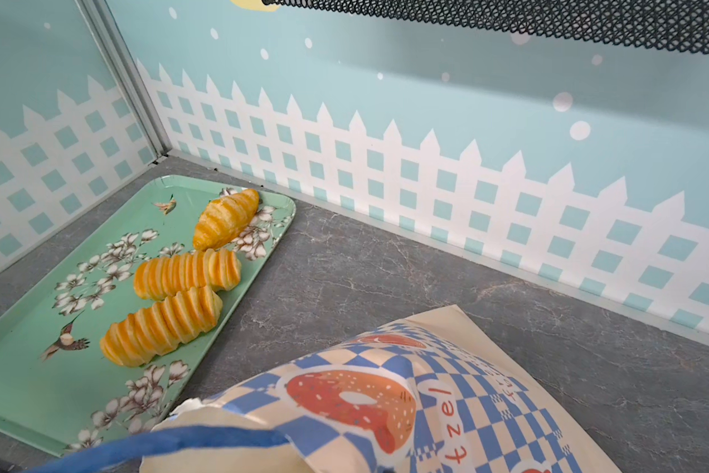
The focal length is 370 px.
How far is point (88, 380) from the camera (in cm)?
46.9
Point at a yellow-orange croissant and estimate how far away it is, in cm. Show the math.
Location: (160, 327)
Endpoints: (152, 305), (172, 350)
Span in pixels = sqrt((172 - 152)^2 + (350 - 305)^2) = 49 px
True span ≈ 6.0 cm
Distance from the camera = focal length * true span / span in pixels = 370 * 6.0 / 49 = 45.3 cm
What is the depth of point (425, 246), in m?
0.60
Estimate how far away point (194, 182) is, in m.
0.70
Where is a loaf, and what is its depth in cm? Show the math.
Location: (168, 276)
Endpoints: (134, 282), (241, 266)
Span in pixels = sqrt((241 - 134)^2 + (282 - 266)^2) = 108 px
True span ≈ 14.6 cm
Distance from the camera = focal length * true span / span in pixels = 370 * 14.6 / 108 = 50.0 cm
